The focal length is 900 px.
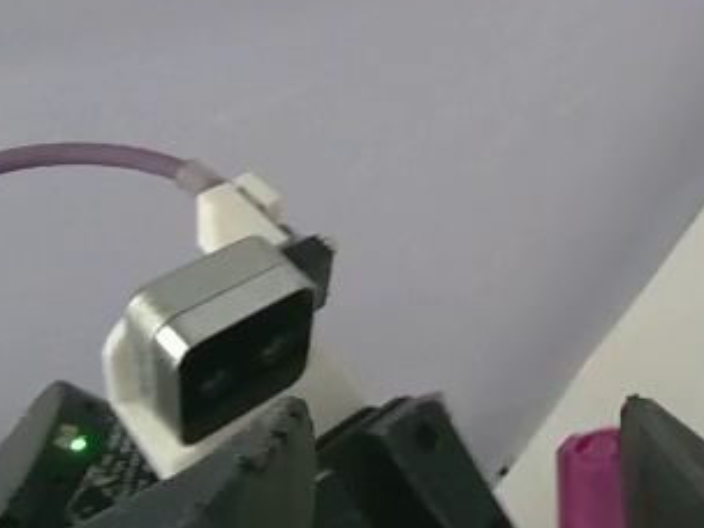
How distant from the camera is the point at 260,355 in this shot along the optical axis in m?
0.23

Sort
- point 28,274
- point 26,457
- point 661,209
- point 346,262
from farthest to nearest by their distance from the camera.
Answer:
point 661,209 > point 346,262 > point 28,274 > point 26,457

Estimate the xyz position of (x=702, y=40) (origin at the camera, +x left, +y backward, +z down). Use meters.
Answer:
(-0.308, -0.768, -0.197)

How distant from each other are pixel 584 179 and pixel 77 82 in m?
0.41

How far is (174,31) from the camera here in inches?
26.40

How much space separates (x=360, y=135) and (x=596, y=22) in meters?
0.22

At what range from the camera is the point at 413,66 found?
71.7 centimetres

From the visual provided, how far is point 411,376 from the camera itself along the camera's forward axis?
79.2 cm

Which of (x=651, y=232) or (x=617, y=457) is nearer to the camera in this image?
(x=617, y=457)

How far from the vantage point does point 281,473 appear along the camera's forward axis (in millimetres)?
122

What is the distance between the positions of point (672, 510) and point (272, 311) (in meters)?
0.13

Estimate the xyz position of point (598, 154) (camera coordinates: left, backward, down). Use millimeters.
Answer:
(-217, -775, -96)

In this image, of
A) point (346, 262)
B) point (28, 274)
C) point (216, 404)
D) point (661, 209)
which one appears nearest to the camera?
point (216, 404)

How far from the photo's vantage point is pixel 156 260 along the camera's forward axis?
2.315ft

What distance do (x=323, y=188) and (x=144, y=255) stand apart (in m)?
0.14

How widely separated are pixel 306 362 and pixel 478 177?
0.53 m

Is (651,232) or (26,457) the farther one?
(651,232)

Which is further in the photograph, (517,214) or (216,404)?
(517,214)

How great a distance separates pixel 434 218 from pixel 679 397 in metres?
0.25

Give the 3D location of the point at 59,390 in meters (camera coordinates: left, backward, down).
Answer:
(0.091, -0.297, 0.040)

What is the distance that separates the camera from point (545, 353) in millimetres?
818

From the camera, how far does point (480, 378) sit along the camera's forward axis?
2.655 ft

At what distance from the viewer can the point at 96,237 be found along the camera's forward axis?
697 millimetres
